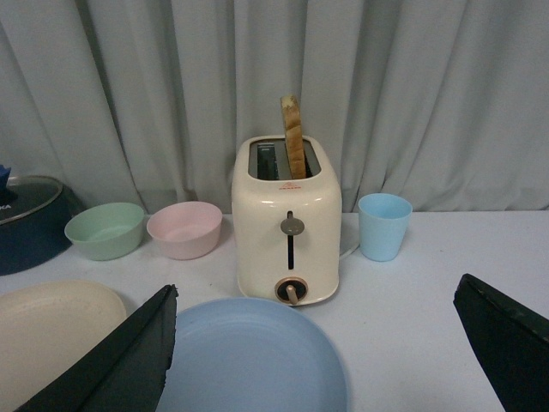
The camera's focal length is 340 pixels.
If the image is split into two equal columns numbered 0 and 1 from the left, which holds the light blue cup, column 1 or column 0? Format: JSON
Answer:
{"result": "column 1"}
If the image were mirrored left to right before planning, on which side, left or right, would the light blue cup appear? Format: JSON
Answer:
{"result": "left"}
